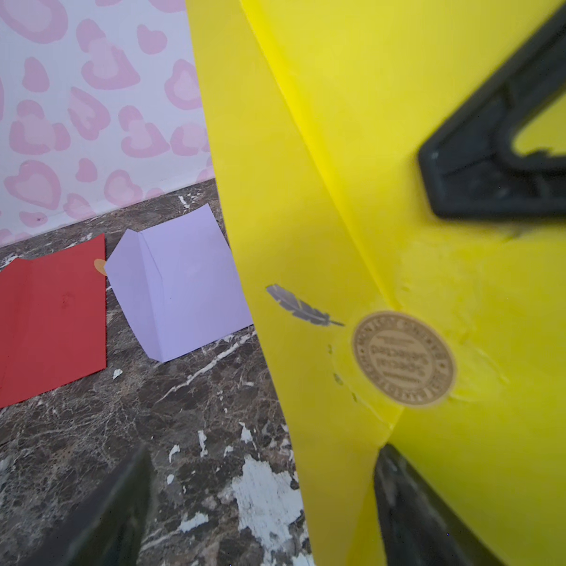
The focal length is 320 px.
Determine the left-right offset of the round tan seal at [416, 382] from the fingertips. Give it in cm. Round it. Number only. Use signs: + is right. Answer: 4
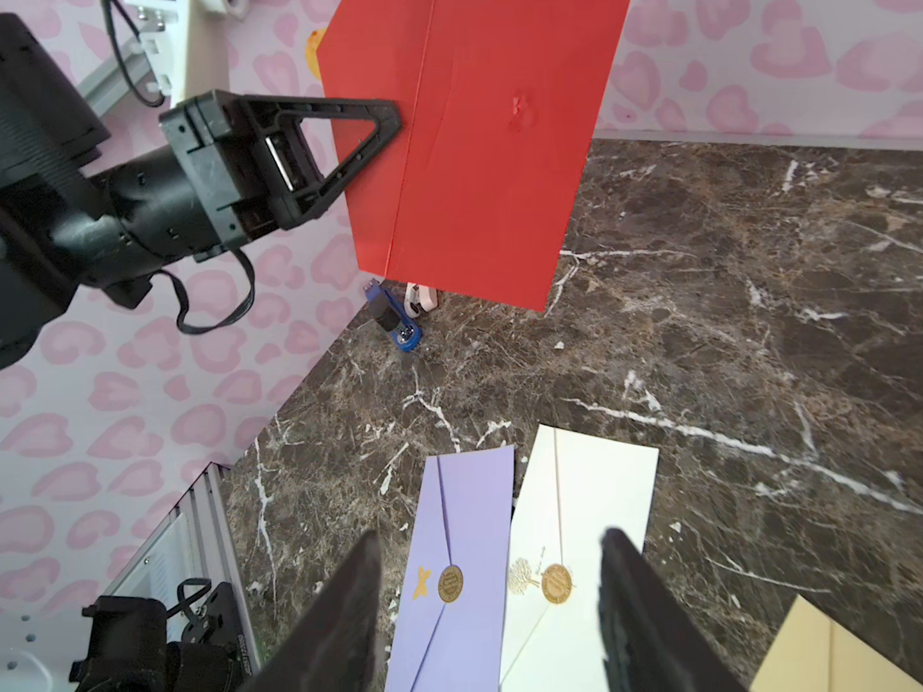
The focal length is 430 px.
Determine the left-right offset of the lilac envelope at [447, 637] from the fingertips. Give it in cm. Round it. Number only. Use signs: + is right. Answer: -3
